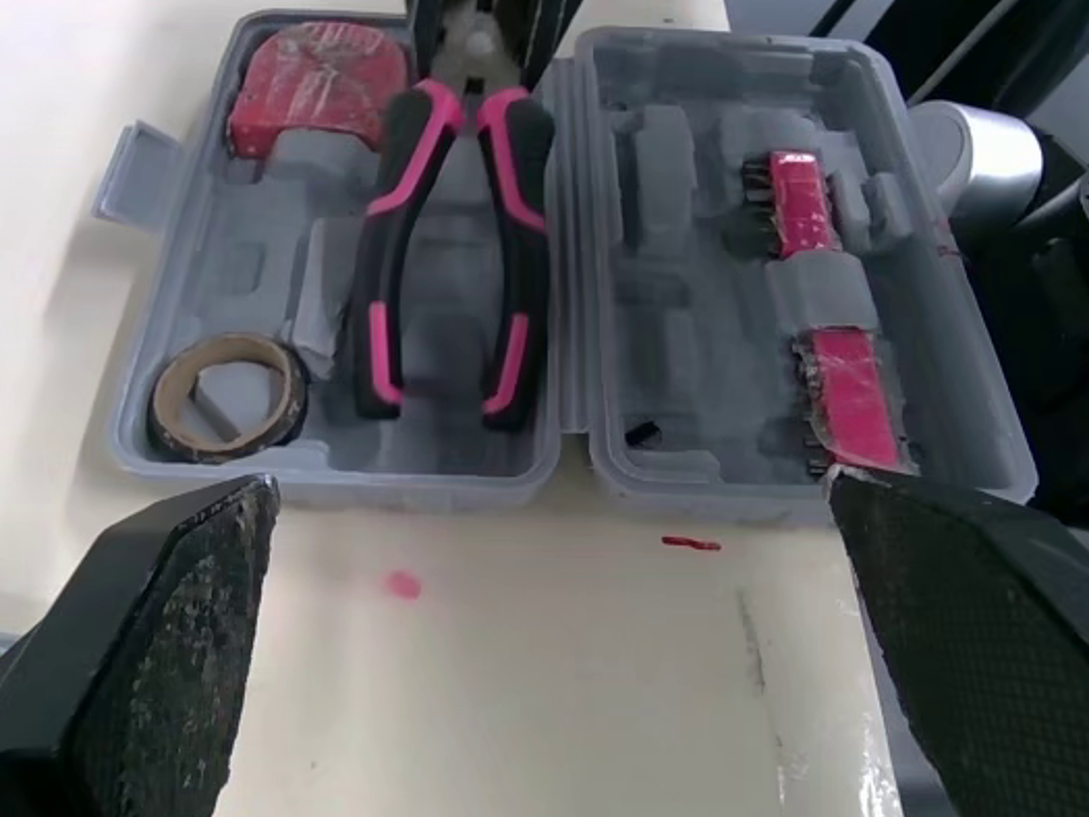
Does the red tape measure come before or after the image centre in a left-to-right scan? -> before
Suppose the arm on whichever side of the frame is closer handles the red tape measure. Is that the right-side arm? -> no
